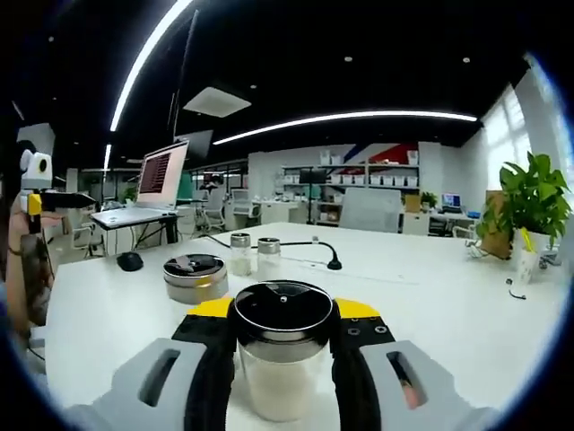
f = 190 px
Quick one: depth of the worktop seen at (430,286)? 29.4 cm
If I'm looking through this camera, how far away is the surface at (438,215)? 201.9 cm
